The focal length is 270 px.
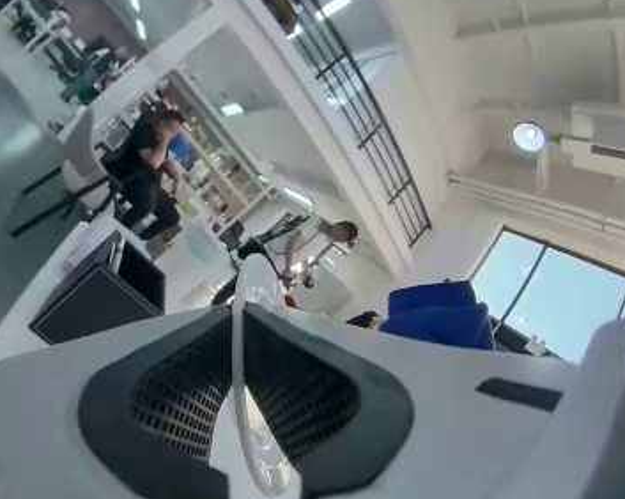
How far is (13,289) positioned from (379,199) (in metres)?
4.46

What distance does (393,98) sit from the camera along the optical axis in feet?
14.00

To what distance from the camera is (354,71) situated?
3.50 m

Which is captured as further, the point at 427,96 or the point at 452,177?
the point at 452,177

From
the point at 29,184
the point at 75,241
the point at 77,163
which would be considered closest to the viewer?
the point at 75,241

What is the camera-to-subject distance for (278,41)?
252.8 cm

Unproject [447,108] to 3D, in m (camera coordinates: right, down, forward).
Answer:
(2.800, -2.546, 4.823)

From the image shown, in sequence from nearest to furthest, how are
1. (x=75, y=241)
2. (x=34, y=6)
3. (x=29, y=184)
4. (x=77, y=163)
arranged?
(x=75, y=241), (x=77, y=163), (x=29, y=184), (x=34, y=6)

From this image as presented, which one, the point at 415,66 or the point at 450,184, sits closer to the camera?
the point at 415,66

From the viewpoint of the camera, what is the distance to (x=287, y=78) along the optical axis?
286.3 cm

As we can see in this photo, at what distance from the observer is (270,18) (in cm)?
233.9

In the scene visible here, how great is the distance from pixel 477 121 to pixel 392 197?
285.1 cm

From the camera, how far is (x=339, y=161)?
3.78m

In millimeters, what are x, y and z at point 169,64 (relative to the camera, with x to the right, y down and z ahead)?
(-1423, -1906, 2055)

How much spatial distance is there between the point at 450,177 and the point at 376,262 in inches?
95.49

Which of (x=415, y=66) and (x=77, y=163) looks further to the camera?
(x=415, y=66)

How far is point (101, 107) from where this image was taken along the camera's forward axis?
6.072 ft

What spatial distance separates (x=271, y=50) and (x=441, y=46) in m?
3.57

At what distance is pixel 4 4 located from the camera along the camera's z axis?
1.49 meters

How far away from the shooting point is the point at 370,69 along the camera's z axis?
165.77 inches

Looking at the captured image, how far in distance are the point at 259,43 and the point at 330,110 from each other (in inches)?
50.40

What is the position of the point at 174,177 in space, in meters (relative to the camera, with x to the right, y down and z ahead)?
(-1.268, -0.633, 2.201)

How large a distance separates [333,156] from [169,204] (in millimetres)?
2422
